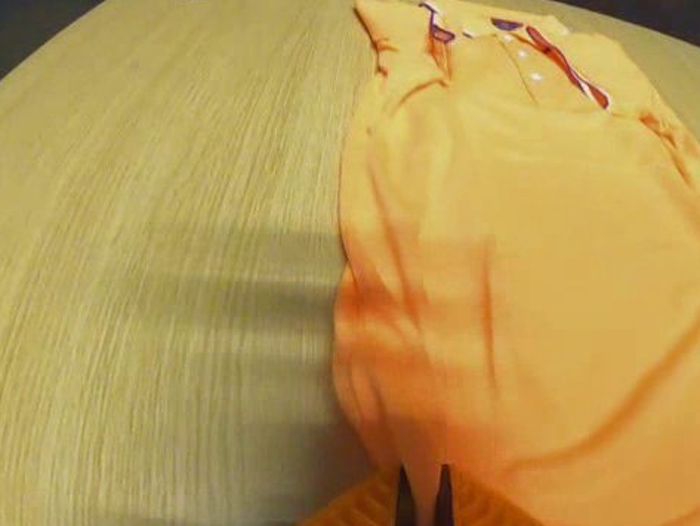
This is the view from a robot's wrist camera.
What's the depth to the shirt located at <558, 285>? around 0.219 m
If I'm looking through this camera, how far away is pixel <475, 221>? around 0.245 m
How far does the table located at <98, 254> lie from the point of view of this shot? around 0.242 m
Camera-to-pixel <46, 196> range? around 0.271 m
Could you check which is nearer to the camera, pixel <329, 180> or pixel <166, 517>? pixel <166, 517>
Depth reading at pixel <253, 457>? around 0.176 m
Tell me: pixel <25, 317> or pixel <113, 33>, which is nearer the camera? pixel <25, 317>
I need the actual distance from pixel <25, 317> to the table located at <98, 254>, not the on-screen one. around 0.059 m
